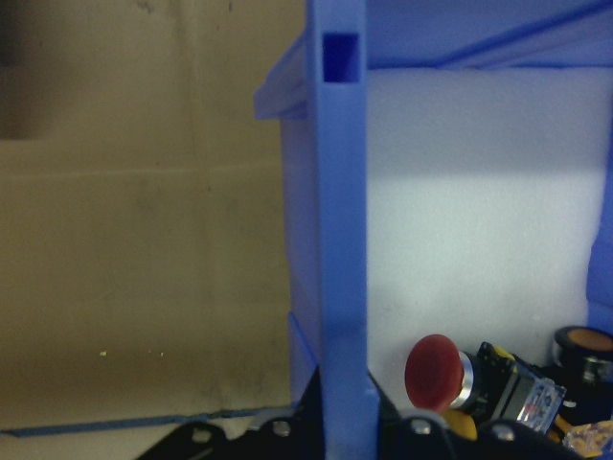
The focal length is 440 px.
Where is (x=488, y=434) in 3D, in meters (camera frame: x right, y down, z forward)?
(0.044, 0.051, 0.109)

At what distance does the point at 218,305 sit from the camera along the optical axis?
1.144ft

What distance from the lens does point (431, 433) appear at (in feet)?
0.372

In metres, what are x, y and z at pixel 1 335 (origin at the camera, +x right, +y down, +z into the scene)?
(-0.238, 0.082, 0.339)

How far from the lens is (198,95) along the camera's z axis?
311mm

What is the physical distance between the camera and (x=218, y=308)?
1.145ft

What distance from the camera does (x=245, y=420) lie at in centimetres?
37.5

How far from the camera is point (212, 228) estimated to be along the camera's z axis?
0.333 meters

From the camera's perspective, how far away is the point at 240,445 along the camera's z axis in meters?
0.108

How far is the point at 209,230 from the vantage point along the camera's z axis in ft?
1.094

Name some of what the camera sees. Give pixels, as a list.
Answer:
- red mushroom-head button (437, 369)
